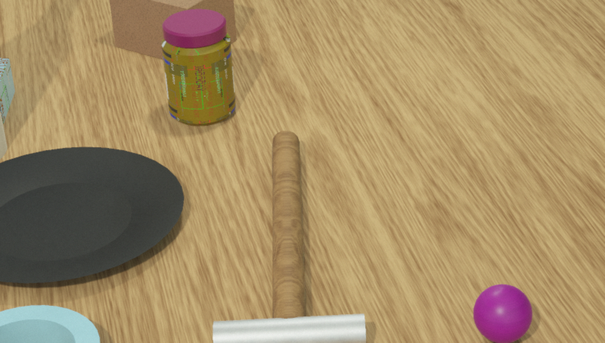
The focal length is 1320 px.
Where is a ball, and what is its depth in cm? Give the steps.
Pixel: (502, 314)
Edge pixels: (473, 313), (531, 313)
Span in the image = 531 − 473 = 58 px
Actual span ≈ 4.2 cm
Depth = focal length × actual span ÷ span in the image = 1320 × 4.2 ÷ 58 = 95.6 cm
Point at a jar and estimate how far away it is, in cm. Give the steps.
Pixel: (198, 67)
Edge pixels: (192, 9), (205, 125)
Span in the image = √((205 − 192)² + (125 − 9)²) = 117 px
Actual span ≈ 11.1 cm
Depth = focal length × actual span ÷ span in the image = 1320 × 11.1 ÷ 117 = 125.2 cm
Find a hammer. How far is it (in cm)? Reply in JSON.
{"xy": [290, 270], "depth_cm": 101.4}
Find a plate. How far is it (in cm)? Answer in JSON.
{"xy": [81, 211], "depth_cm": 114.1}
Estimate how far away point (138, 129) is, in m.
1.27
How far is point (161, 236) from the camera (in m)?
1.08
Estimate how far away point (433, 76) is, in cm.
133.9
